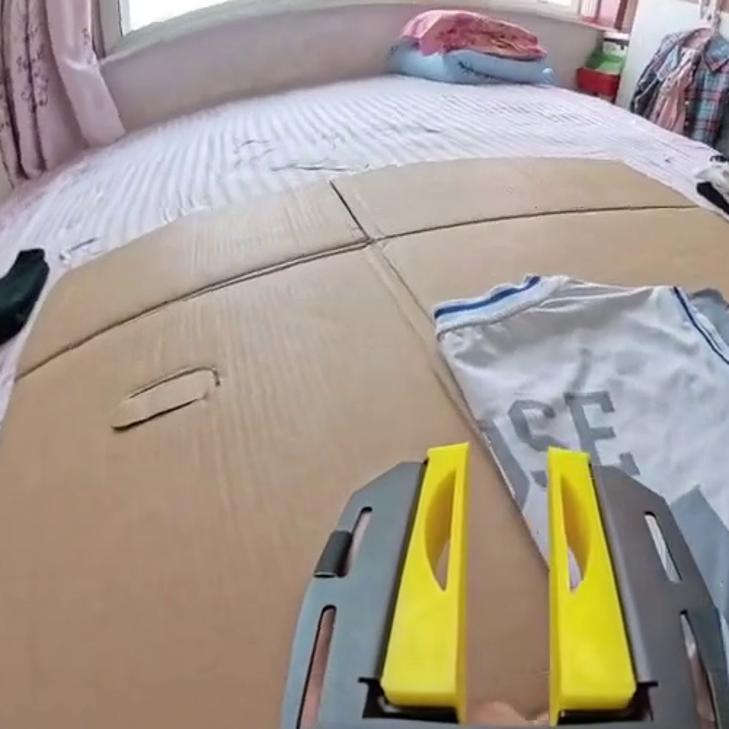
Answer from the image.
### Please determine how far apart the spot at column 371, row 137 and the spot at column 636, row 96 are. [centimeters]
That's roughly 255.1cm.

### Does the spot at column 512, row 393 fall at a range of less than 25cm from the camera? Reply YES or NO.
NO

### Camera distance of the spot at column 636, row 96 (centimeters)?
240.6cm, roughly.

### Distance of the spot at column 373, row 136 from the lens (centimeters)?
The depth is 142.2cm.

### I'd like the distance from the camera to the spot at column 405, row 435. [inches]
The camera is 16.9in from the spot at column 405, row 435.

